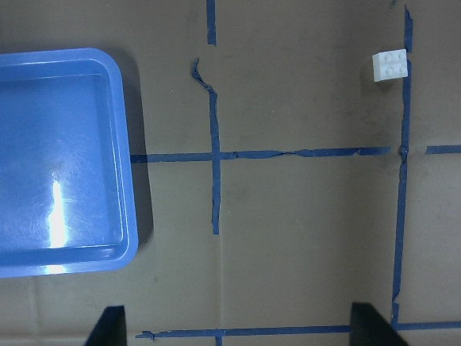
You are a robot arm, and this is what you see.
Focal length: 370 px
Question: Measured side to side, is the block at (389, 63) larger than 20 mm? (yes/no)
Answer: yes

